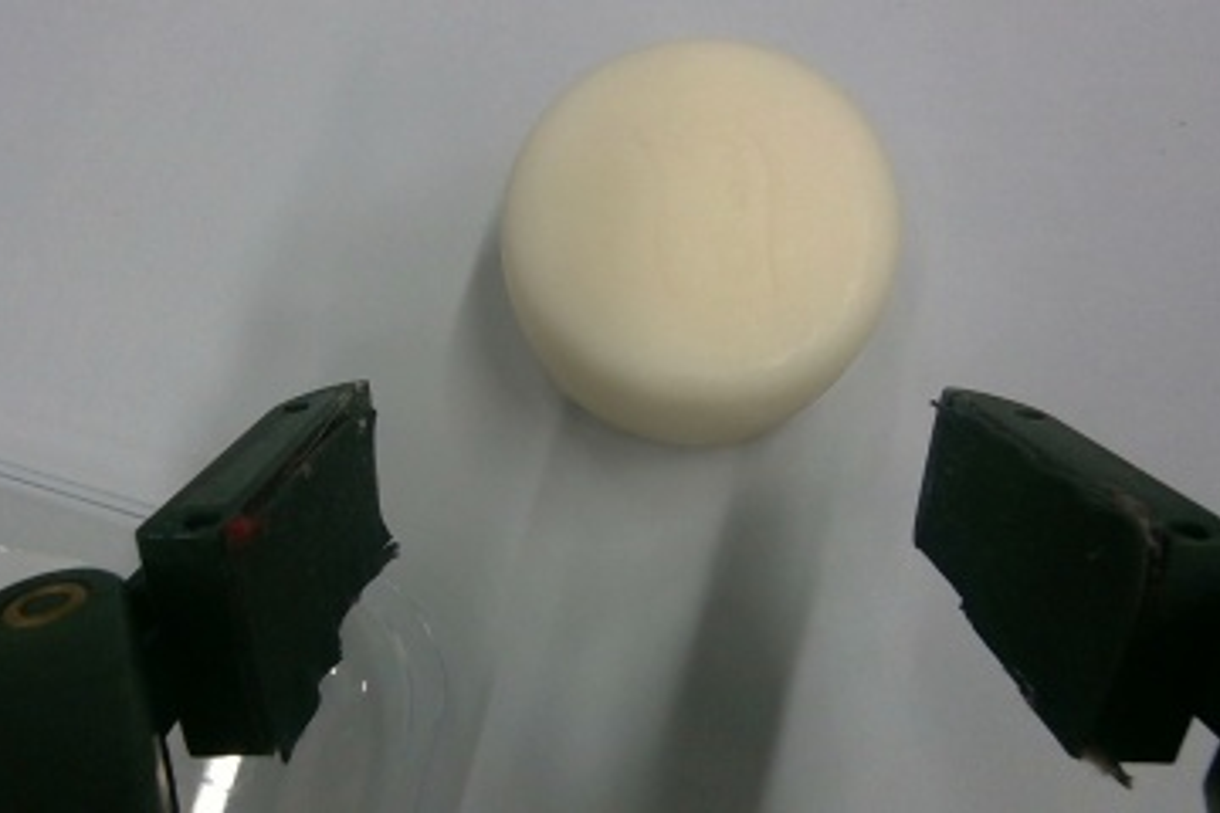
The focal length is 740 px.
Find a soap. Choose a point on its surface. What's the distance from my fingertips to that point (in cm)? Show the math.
Where the fingertips would meet: at (645, 455), depth ≈ 11.4 cm
Soap: at (703, 238), depth ≈ 11.3 cm
Ahead = object depth − fingertip depth = 11.3 − 11.4 = -0.1 cm
Right of the fingertips ≈ 0.9 cm
Down from the fingertips ≈ -3.3 cm
Distance = √(ahead² + right² + down²) = √((-0.1)² + 0.9² + (-3.3)²) = 3.4 cm
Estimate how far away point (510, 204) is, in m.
0.12
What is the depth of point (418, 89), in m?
0.16
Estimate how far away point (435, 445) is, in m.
0.15
